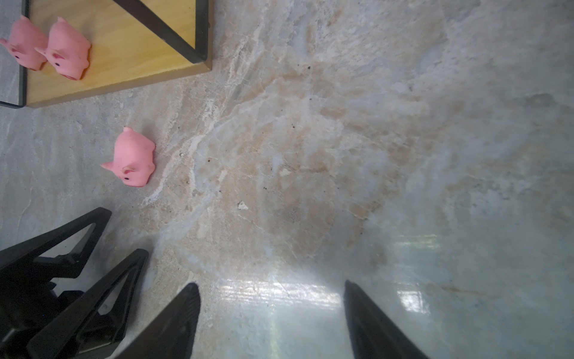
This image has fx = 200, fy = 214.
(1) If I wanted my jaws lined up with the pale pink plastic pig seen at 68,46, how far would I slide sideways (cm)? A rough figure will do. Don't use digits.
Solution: twenty centimetres left
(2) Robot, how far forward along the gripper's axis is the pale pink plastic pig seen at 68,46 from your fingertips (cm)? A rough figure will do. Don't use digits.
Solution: seventeen centimetres
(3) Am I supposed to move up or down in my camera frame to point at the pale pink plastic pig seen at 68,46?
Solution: up
